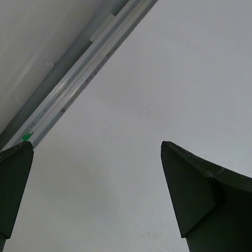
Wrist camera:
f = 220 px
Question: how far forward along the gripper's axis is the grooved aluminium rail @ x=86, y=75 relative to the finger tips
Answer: Still 0.196 meters.

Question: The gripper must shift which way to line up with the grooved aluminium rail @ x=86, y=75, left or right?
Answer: Hmm, left.

